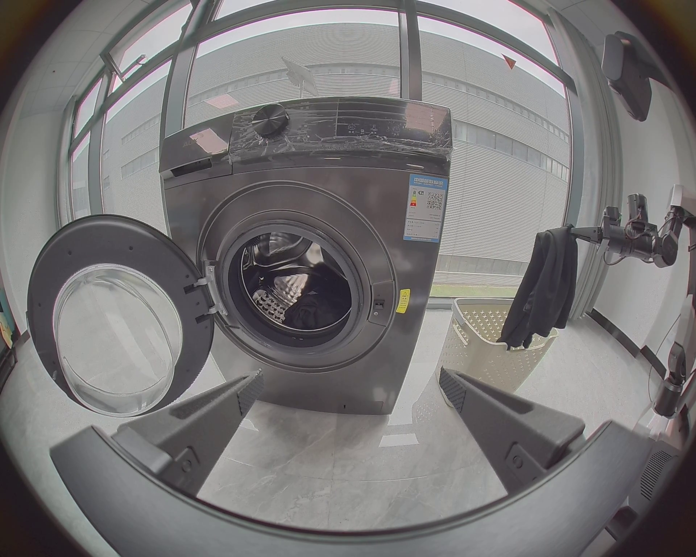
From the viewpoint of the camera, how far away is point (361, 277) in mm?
357

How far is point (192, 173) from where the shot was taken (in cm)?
27.6

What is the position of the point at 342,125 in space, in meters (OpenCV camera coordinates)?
(-0.008, -0.232, 0.239)

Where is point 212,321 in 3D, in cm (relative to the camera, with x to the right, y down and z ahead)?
(-33.3, 10.8, 39.5)

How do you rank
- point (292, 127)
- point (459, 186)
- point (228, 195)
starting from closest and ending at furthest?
1. point (292, 127)
2. point (228, 195)
3. point (459, 186)

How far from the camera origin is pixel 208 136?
24.7cm

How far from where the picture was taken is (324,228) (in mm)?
323

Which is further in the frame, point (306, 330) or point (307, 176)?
point (306, 330)

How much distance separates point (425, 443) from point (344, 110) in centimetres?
87.0

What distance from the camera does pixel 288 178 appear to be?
28.1 centimetres

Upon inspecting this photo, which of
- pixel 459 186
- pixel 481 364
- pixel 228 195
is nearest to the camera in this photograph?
pixel 228 195

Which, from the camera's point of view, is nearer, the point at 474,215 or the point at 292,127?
the point at 292,127

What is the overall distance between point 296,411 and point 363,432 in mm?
241

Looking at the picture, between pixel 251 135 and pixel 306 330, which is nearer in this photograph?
pixel 251 135

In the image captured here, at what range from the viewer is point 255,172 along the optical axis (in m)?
0.277

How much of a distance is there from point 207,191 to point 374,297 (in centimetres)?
39.6

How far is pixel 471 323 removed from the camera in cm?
67.1

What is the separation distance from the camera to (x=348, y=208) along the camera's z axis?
300mm

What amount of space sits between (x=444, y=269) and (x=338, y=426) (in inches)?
43.05

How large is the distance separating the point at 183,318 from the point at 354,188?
1.438 feet

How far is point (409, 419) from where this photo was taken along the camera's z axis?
543mm

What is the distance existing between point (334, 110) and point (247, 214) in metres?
0.237

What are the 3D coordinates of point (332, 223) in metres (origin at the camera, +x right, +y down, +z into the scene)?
(-0.026, -0.094, 0.317)
